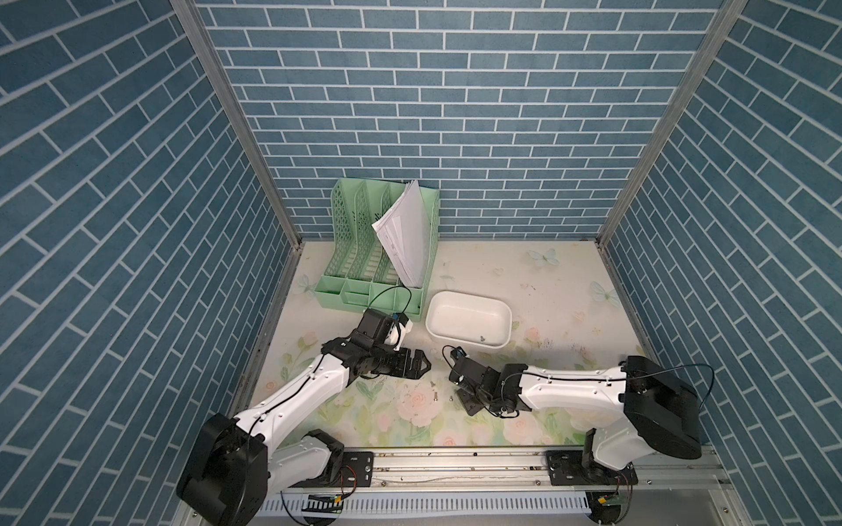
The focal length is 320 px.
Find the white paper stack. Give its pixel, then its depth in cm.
(404, 231), 92.7 cm
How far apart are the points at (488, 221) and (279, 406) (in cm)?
92.5
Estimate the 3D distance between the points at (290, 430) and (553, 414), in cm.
64.1
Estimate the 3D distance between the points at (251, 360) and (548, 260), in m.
1.037
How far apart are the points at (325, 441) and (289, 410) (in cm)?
23.5
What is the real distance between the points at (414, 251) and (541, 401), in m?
0.563
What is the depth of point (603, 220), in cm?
120.6
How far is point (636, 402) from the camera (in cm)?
43.8
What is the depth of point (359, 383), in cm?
88.3
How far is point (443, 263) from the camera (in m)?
1.160
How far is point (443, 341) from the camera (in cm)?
91.3
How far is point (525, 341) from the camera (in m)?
0.969
